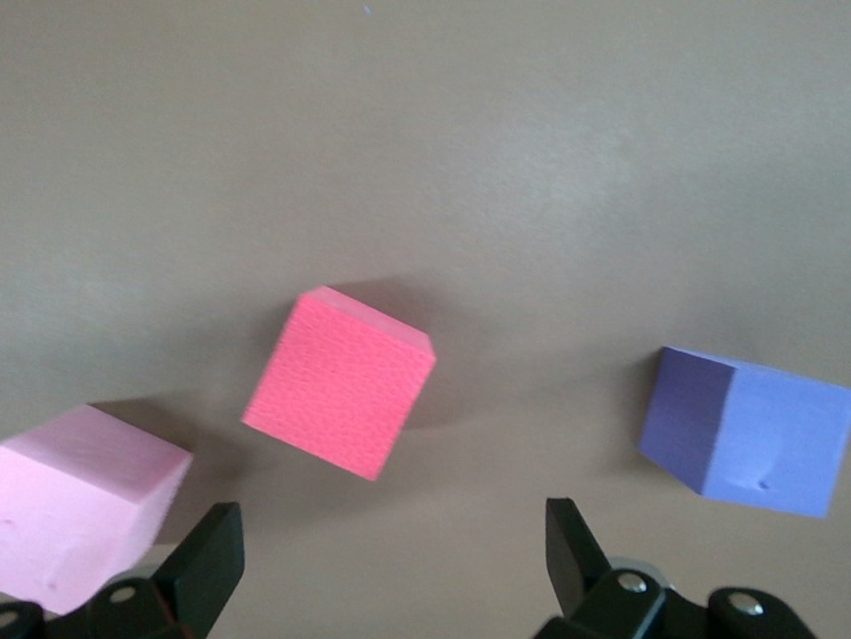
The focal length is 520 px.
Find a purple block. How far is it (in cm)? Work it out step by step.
Location: (749, 433)
Edges: (728, 501), (761, 366)
Apparent size = sqrt((761 - 728)**2 + (501 - 366)**2) = 139 px
Actual size ~ 6.2 cm
Depth = focal length * actual size / apparent size = 520 * 6.2 / 139 = 23.2 cm
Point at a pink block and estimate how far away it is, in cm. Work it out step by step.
Location: (347, 372)
Edges: (275, 350), (407, 413)
Apparent size = sqrt((407 - 275)**2 + (413 - 350)**2) = 146 px
Actual size ~ 6.0 cm
Depth = focal length * actual size / apparent size = 520 * 6.0 / 146 = 21.4 cm
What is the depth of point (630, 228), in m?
0.271
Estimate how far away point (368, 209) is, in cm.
26.3
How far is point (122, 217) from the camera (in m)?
0.257
